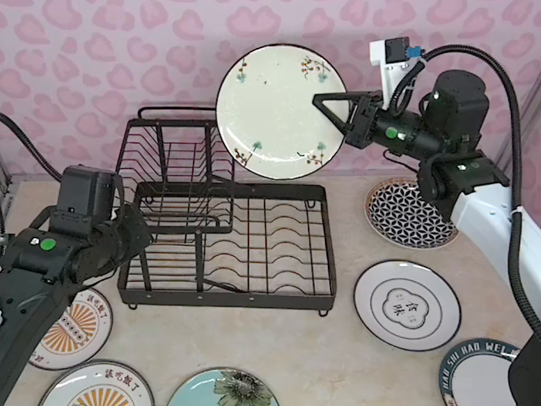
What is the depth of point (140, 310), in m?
1.007
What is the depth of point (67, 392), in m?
0.897
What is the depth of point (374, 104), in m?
0.706
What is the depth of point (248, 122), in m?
0.789
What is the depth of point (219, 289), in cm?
95.1
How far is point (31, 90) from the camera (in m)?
1.091
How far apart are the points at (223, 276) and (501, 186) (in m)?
0.566
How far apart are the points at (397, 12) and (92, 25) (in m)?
0.571
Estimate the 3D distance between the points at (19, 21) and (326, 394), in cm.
87.6
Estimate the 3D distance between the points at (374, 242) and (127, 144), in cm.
54.3
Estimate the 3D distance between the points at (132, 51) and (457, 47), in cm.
60.5
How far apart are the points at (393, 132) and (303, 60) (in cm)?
16.4
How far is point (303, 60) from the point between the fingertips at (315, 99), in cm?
6.0
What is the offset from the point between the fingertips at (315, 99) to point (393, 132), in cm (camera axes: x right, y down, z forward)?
9.2, 6.0, -6.8
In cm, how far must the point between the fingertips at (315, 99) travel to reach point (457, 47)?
19.8
